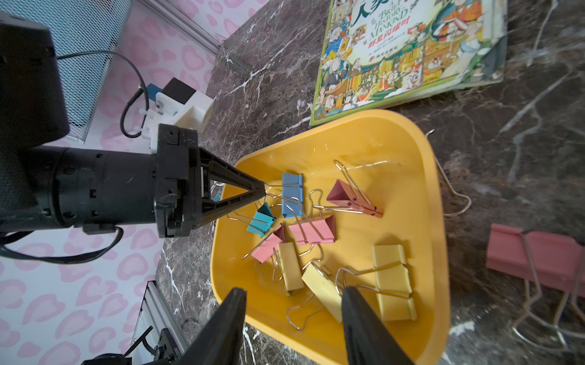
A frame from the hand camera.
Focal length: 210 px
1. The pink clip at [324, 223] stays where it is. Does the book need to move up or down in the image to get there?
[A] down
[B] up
[A]
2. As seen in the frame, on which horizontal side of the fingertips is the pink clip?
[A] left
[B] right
[B]
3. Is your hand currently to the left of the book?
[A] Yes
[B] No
[A]
